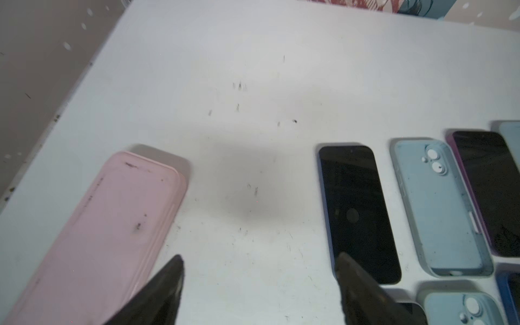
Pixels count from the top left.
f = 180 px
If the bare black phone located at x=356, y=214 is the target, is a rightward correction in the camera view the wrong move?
No.
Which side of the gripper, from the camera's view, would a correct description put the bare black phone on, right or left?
Right.
